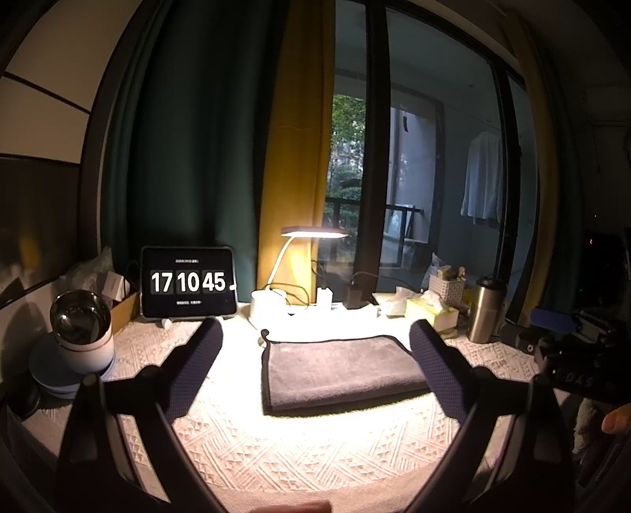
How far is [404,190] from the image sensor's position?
2.587 meters

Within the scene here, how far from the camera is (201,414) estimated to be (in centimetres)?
26.6

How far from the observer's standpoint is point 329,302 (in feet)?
2.064

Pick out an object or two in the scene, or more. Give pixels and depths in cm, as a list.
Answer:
- lit desk lamp (312, 233): 45.3 cm
- cream patterned tablecloth (276, 446): 23.9 cm
- tablet clock (188, 282): 54.5 cm
- grey towel (339, 369): 41.4 cm

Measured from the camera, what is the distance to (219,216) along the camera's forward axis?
1.969 ft

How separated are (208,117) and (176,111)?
96 mm

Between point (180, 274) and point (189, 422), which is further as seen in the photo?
point (180, 274)

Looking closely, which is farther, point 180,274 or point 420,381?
point 180,274

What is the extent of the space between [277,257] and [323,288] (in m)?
0.148

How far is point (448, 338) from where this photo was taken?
1.751 feet

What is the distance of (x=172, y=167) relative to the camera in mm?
532

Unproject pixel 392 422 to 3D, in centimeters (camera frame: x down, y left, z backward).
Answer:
(25.4, -12.0, -28.8)

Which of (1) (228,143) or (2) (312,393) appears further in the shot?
(1) (228,143)

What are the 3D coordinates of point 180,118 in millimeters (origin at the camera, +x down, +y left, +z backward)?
(-363, 355, -498)

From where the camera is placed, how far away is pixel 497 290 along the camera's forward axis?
1.505 ft

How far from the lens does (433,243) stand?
237.1 centimetres

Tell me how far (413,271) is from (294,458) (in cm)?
247.6

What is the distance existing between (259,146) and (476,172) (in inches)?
77.25
